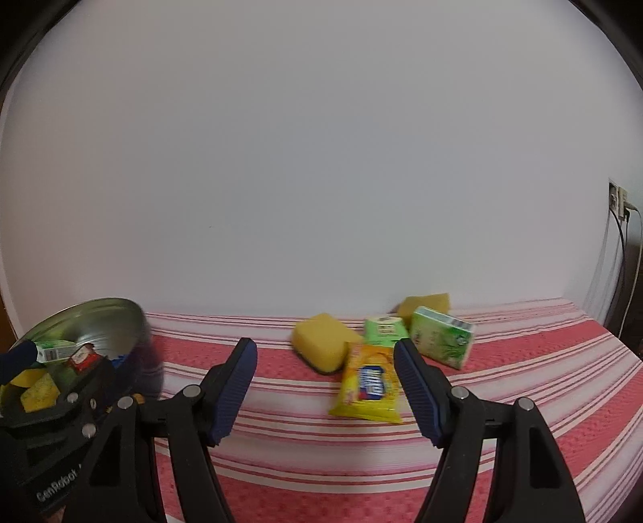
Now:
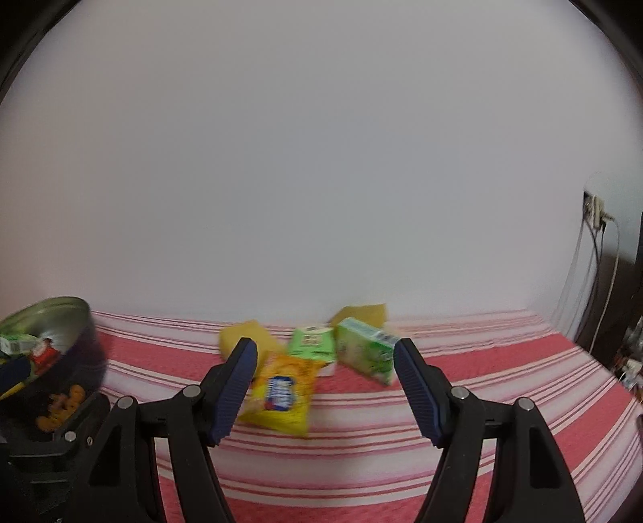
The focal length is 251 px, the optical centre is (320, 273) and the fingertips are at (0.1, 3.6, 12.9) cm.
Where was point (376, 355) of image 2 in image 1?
[452, 340]
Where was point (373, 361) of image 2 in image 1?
[449, 346]
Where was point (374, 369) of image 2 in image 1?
[448, 353]
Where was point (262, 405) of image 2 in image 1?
[356, 395]
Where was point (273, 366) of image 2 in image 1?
[361, 357]
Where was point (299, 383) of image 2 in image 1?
[388, 371]
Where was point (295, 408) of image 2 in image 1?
[388, 396]
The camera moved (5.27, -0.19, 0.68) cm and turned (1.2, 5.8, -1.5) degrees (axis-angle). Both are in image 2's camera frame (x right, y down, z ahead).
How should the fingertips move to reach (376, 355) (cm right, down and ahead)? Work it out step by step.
Match in image 1: (452, 340)
Lens distortion: too large to triangulate
Depth by eye: about 22.0 cm
Right of the camera: about 5.2 cm
Down from the camera: about 7.6 cm
Offset = (right, down, depth) - fingertips = (5.2, 7.6, 22.0) - (0.1, 3.6, 12.9) = (5.1, 4.0, 9.1) cm
Between the fingers? no
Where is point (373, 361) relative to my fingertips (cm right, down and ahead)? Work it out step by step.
Match in image 1: (449, 346)
Lens distortion: too large to triangulate
Depth by eye: about 22.2 cm
Right of the camera: about 5.0 cm
Down from the camera: about 8.3 cm
Offset = (right, down, depth) - fingertips = (5.0, 8.3, 22.2) - (0.1, 3.6, 12.9) = (4.9, 4.7, 9.3) cm
Between the fingers? no
